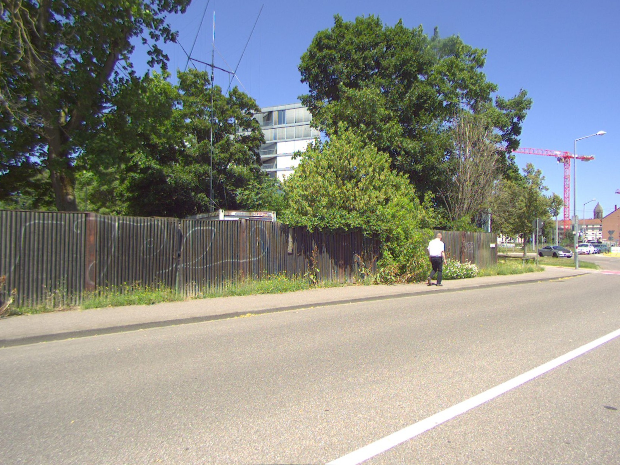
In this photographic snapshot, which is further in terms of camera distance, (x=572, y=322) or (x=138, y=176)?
(x=138, y=176)

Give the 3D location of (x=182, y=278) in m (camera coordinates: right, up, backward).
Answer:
(-3.35, -1.16, -9.81)

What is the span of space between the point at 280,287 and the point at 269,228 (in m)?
1.80

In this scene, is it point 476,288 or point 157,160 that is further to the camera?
point 157,160

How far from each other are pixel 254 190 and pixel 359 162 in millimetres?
13498

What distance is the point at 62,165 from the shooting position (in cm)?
1462

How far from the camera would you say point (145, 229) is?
29.7 ft

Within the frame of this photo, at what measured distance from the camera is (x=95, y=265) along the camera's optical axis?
8.50 meters

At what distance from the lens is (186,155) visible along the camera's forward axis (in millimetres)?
30013

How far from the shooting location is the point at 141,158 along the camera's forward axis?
85.9 feet

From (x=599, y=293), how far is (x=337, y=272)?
25.9 feet

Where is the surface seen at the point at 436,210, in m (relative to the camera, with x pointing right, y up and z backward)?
(6.60, 1.12, -20.37)

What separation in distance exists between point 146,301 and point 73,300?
59.7 inches

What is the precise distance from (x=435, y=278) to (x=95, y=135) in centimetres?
1397

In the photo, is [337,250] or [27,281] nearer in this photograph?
[27,281]

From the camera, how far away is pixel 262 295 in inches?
389

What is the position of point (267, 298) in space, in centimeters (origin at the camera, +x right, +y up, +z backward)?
(-107, -159, -955)

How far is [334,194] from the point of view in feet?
54.8

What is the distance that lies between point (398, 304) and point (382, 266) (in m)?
4.17

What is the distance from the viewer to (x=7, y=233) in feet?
24.6

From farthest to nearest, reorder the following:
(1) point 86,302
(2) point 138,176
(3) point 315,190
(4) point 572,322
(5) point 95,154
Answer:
(2) point 138,176, (3) point 315,190, (5) point 95,154, (1) point 86,302, (4) point 572,322

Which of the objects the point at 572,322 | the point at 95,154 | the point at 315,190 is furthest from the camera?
the point at 315,190

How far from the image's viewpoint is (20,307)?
24.4 ft
